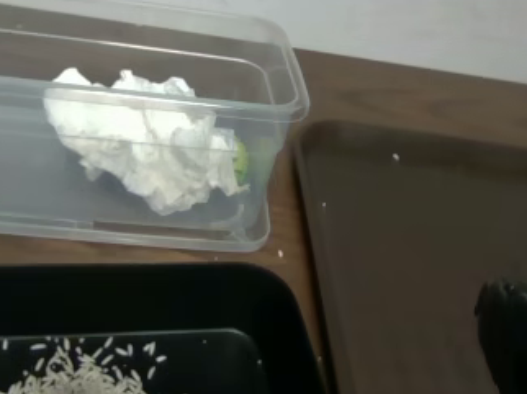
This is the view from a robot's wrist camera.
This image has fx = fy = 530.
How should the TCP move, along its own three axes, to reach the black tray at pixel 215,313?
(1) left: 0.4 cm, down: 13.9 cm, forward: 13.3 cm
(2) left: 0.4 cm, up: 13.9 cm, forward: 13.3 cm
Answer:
(1)
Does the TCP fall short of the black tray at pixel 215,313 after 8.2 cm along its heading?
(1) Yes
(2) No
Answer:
(1)
